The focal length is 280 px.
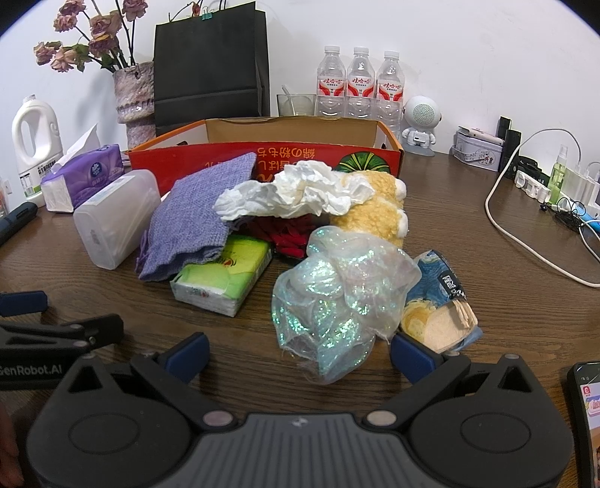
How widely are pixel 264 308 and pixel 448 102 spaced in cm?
64.1

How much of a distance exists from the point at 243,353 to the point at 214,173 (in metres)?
0.176

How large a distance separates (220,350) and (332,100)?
0.552 metres

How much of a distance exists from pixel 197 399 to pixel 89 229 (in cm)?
20.8

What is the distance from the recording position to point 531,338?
0.497 ft

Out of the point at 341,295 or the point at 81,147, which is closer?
the point at 341,295

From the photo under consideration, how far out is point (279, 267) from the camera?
0.699ft

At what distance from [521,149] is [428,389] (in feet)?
2.571

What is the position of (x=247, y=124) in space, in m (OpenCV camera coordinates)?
(-0.098, -0.262, 0.446)

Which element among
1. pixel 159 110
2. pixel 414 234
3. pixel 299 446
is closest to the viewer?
pixel 299 446

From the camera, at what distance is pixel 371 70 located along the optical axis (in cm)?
46.9

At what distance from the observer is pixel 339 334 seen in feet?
0.367

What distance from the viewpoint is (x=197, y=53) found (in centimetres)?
41.9

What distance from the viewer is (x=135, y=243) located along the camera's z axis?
0.738 ft

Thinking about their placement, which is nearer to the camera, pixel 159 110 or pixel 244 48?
pixel 244 48

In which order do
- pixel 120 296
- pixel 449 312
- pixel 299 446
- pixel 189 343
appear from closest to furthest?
pixel 299 446 → pixel 189 343 → pixel 449 312 → pixel 120 296

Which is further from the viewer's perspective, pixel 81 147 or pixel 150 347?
pixel 81 147

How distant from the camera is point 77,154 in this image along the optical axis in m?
0.306

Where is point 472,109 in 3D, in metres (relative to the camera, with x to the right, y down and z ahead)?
(0.409, -0.385, 0.492)

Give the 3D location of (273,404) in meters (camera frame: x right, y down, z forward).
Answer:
(-0.014, 0.068, 0.129)

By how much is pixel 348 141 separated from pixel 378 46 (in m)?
0.287

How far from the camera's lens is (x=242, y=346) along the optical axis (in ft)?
0.515

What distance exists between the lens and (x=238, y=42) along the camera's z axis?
403 mm
